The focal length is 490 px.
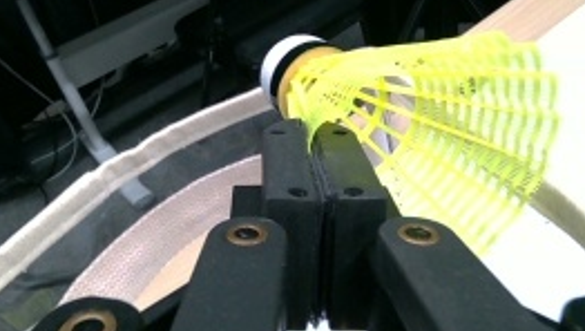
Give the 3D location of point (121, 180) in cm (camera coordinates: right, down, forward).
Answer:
(-6.4, 0.5, 17.8)

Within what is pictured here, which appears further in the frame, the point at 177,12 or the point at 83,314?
the point at 177,12

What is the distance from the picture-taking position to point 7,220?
1.510 metres

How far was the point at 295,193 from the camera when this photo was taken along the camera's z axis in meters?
0.088

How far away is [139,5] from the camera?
5.786 feet

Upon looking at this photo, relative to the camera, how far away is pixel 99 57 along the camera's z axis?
1571 millimetres

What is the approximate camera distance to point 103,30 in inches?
61.99

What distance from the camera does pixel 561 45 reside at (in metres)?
0.522

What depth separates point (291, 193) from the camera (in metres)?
0.087

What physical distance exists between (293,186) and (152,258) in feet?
0.444

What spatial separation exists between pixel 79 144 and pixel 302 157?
1.834m

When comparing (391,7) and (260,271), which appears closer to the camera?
(260,271)

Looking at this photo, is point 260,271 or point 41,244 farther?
point 41,244

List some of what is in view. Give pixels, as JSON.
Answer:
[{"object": "yellow shuttlecock", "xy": [434, 130]}]

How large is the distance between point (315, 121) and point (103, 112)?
194.8cm

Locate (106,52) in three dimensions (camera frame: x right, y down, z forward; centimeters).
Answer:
(-62.3, -37.7, 157.9)

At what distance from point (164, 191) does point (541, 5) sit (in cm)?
62.0

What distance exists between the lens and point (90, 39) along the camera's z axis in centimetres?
154.5
